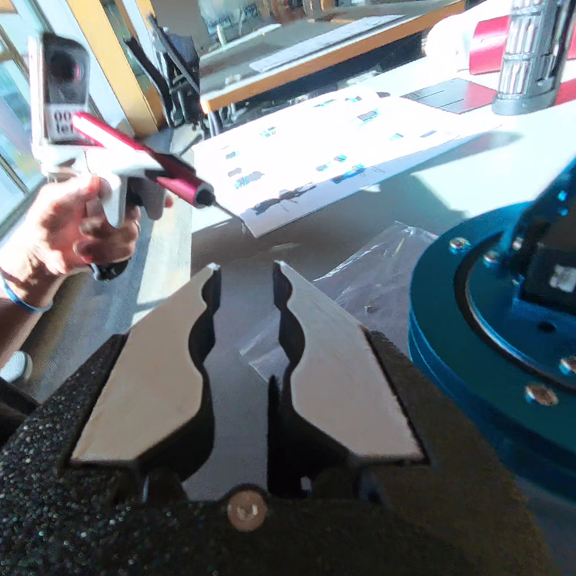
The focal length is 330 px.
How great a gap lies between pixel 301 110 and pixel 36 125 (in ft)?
1.367

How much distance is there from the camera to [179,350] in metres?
0.084

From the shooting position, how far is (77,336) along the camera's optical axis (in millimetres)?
1499

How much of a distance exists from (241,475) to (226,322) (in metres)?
0.117

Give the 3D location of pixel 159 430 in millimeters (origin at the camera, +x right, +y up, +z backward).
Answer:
(-27, -29, -64)

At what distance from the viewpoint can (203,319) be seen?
97mm

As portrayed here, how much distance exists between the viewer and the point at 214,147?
0.585m

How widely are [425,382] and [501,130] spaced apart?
0.395m

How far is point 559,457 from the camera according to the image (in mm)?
93

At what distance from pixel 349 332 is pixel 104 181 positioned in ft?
0.797

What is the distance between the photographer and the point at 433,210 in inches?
11.95

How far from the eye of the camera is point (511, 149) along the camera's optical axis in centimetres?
34.5

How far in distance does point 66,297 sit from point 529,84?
6.982ft

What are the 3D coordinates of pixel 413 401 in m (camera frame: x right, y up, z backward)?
(0.027, -0.026, -0.077)

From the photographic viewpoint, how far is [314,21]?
159.0cm

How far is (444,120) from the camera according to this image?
42.9cm

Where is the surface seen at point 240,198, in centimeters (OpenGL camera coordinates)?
(-6.4, 11.1, -41.5)
